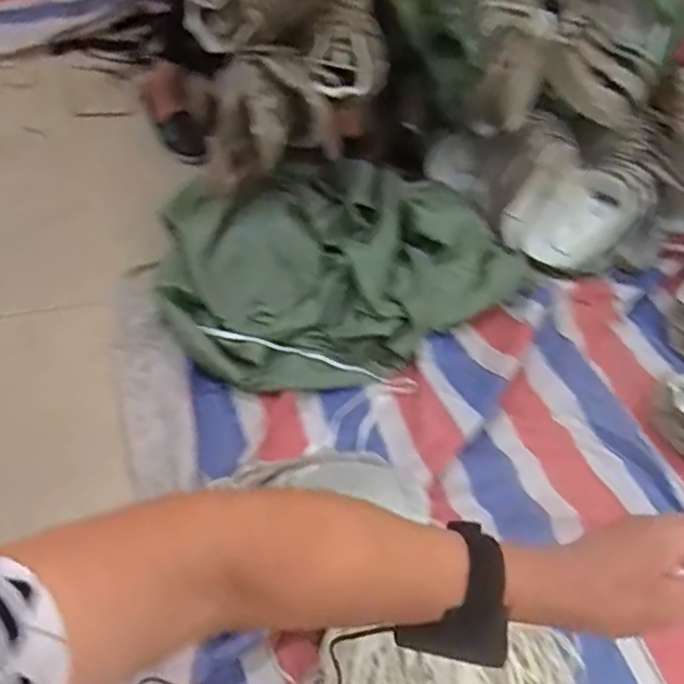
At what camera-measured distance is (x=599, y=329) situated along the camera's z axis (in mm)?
1163

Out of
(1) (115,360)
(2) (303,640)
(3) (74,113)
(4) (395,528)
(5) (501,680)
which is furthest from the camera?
(3) (74,113)

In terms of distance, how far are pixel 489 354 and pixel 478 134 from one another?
479 millimetres

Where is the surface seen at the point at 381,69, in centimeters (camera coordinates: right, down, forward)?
(6.8, -46.8, 106.7)

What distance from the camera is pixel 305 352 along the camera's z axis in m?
1.024

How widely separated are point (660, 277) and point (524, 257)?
0.296 meters

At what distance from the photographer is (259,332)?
40.55 inches

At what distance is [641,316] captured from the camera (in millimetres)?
1178

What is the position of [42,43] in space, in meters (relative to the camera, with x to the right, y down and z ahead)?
(-0.770, -0.768, 1.599)

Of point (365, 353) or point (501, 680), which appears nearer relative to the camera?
point (501, 680)

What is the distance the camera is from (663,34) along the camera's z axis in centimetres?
117.0

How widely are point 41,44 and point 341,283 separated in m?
1.139

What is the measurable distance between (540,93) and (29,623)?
1.280m

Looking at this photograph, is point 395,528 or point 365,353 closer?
point 395,528

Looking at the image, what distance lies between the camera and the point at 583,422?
3.336ft

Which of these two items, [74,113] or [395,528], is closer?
[395,528]

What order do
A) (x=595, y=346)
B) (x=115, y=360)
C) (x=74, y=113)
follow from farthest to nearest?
(x=74, y=113) > (x=595, y=346) > (x=115, y=360)

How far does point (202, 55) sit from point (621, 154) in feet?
2.658

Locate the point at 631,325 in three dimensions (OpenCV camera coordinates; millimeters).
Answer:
(547, -32, 1173)

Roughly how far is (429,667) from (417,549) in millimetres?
402

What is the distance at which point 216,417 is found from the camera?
997 mm

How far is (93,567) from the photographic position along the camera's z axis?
0.254 metres

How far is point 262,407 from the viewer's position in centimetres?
99.9
